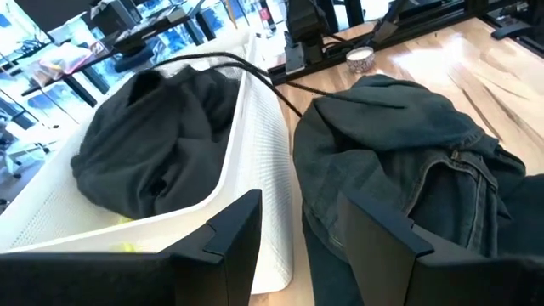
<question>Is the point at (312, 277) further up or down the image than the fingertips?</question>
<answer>The point at (312, 277) is further down in the image.</answer>
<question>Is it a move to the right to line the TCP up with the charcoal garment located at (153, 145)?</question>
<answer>No</answer>
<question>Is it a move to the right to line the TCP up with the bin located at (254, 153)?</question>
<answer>No</answer>
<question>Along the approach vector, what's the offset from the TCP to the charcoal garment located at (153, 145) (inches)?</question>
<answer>I'd say 9.7 inches.</answer>
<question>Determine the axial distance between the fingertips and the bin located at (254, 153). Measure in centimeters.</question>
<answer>Still 19.6 centimeters.</answer>
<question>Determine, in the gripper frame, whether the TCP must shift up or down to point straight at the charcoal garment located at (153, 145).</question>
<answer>Move down.</answer>
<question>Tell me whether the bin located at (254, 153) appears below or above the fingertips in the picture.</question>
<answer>The bin located at (254, 153) appears above the fingertips in the picture.</answer>
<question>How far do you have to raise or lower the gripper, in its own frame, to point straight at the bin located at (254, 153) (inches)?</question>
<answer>The gripper should go 1.9 inches down.</answer>
